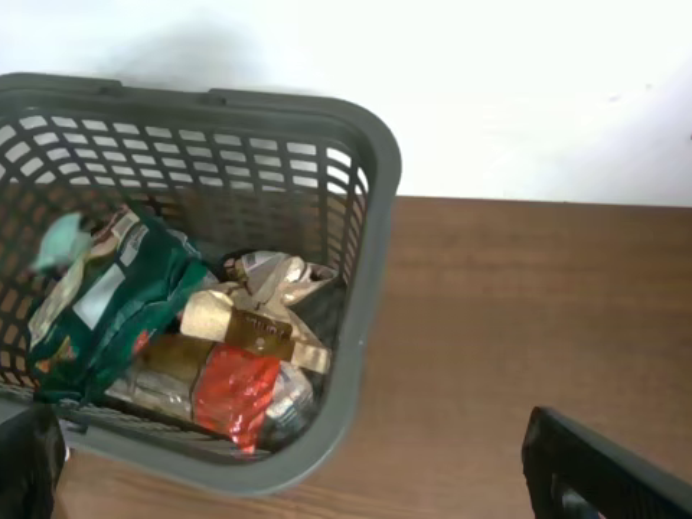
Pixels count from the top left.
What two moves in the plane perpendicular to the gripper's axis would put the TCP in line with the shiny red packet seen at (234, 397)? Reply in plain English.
It's 5.9 cm left and 23.5 cm down.

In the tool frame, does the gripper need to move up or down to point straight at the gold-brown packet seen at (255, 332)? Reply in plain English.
Move the gripper down.

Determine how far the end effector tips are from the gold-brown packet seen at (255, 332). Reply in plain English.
I estimate 36.6 cm.

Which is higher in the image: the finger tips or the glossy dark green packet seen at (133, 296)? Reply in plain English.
In the image, the glossy dark green packet seen at (133, 296) appears higher than the finger tips.

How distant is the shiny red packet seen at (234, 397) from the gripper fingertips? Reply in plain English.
Roughly 37.0 cm.

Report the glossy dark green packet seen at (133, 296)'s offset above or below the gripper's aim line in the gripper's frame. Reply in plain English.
Go 14.3 cm down.

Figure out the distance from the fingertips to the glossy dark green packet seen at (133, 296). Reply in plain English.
Something like 37.4 cm.

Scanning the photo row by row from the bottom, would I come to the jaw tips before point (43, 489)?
No.

